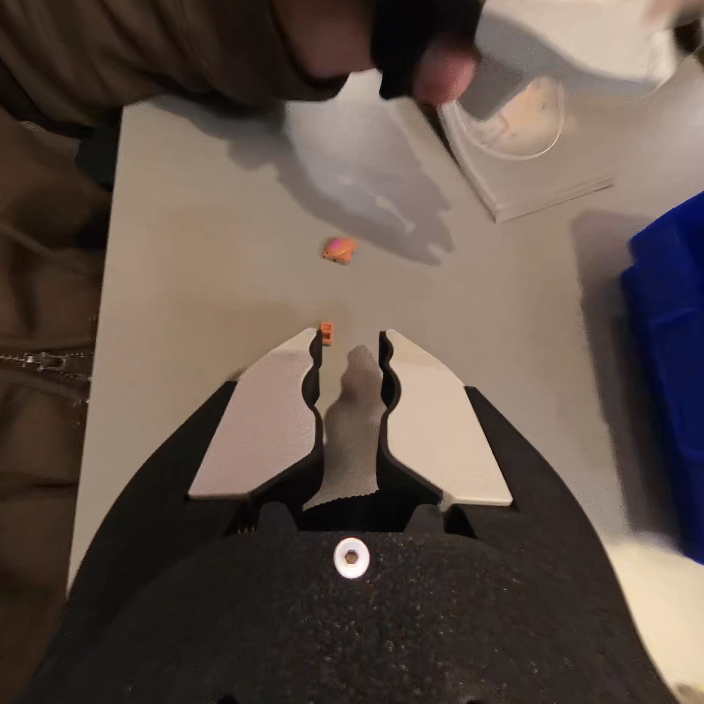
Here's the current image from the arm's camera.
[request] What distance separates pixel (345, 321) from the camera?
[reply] 190 mm
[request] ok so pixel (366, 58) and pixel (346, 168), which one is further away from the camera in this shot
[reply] Pixel (346, 168)
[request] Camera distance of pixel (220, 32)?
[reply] 161 mm
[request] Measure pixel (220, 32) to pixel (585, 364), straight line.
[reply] 296 mm
